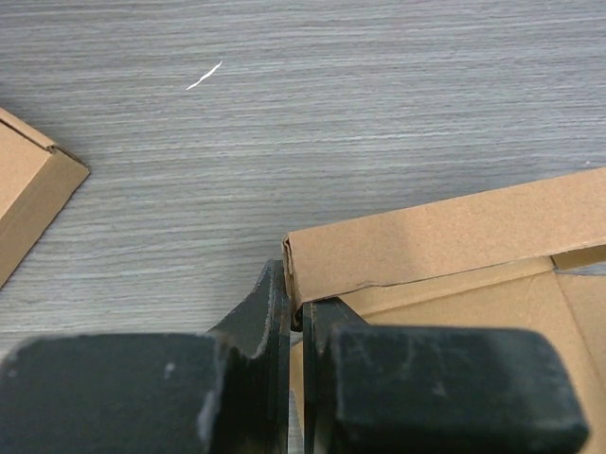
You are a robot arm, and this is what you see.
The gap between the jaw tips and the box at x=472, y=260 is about 0.07 metres.
